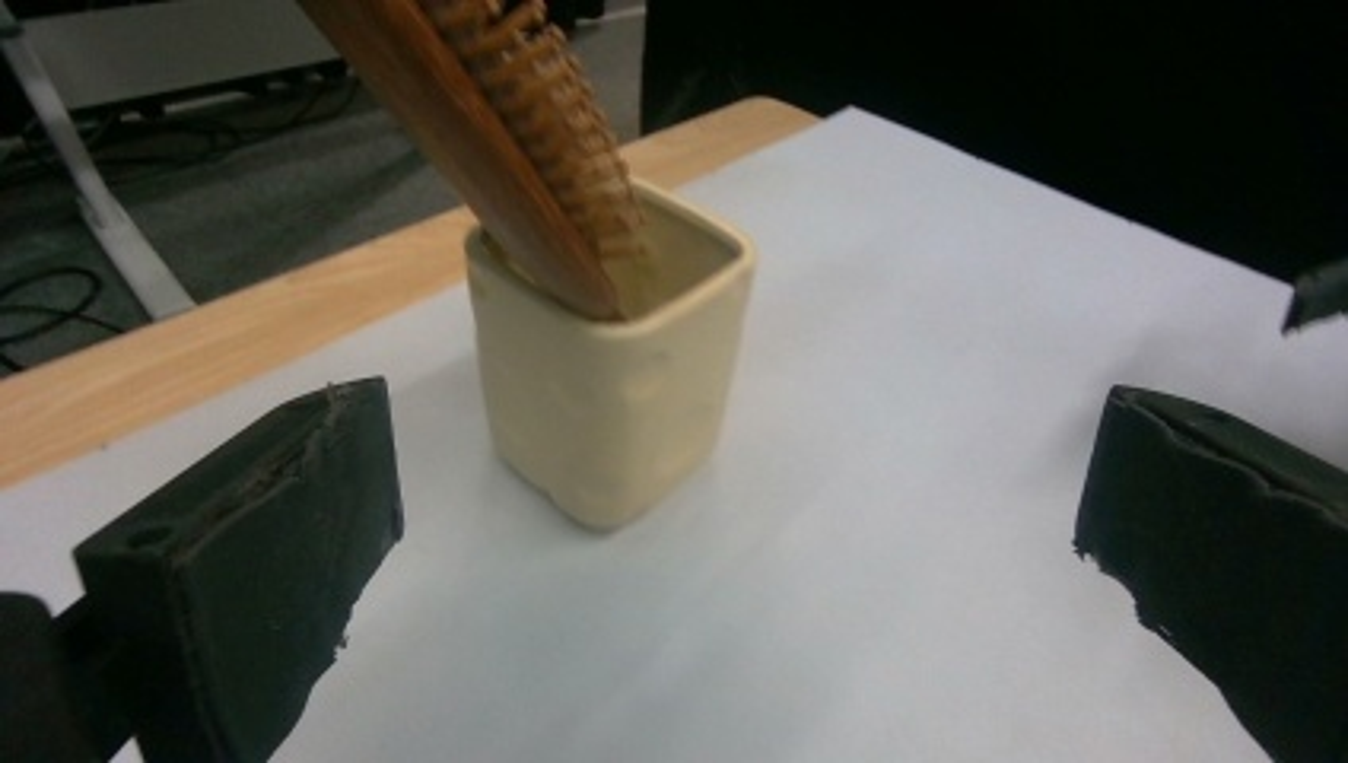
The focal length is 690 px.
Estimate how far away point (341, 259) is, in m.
0.43
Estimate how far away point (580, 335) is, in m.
0.21
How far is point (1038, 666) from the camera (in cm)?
25.9
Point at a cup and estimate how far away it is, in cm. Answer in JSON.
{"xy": [615, 383], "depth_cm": 21.8}
